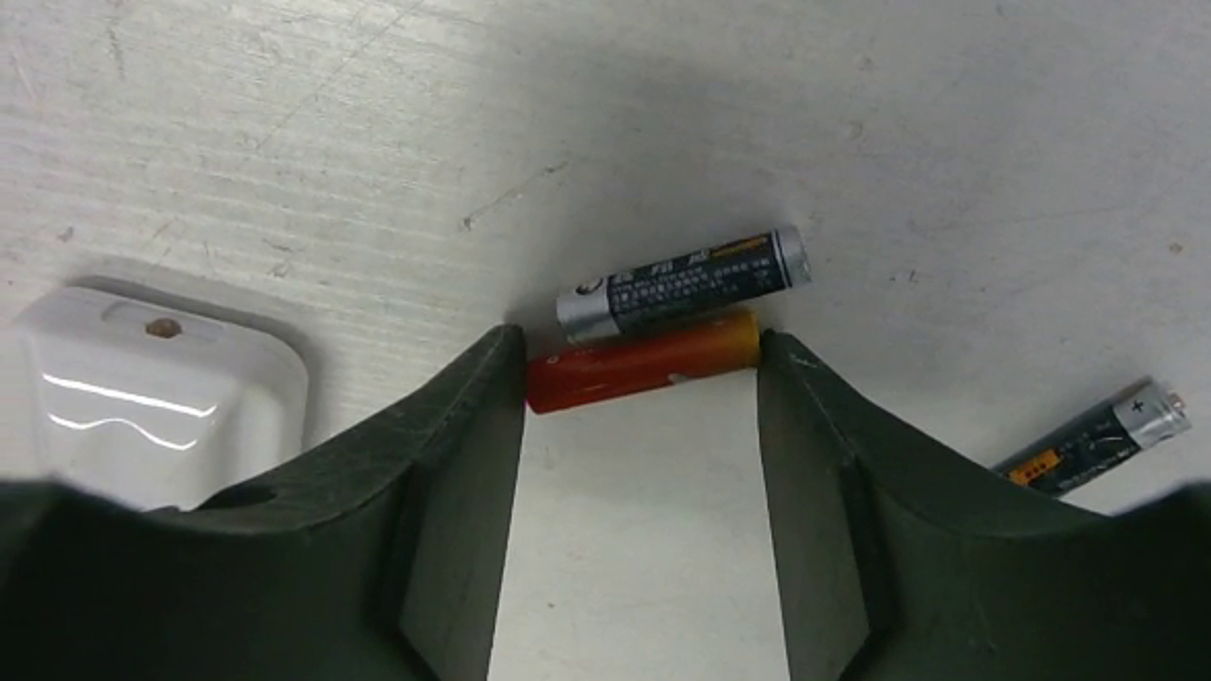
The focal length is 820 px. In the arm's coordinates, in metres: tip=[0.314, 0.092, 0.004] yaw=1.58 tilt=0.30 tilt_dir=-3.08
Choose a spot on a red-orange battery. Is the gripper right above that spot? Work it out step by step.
Red-orange battery: at (580, 376)
Where the gripper would land: (639, 347)
Gap right in the image ≈ -0.010 m
Gap up in the image ≈ -0.001 m
Image right, in the arm's axes = (cos(yaw), sin(yaw)) = (cos(1.58), sin(1.58)) = (-0.009, 1.000)
Image up, in the arm's axes = (-sin(yaw), cos(yaw)) = (-1.000, -0.009)
Move = gap right · image right + gap up · image up = -0.010 · (-0.009, 1.000) + (-0.001) · (-1.000, -0.009) = (0.001, -0.010) m
New position = tip + move = (0.314, 0.092) + (0.001, -0.010) = (0.315, 0.082) m
Length of the move = √(0.001² + (-0.010)²) = 0.010 m
Lined up (within 0.02 m)? 0.010 < 0.02, so yes
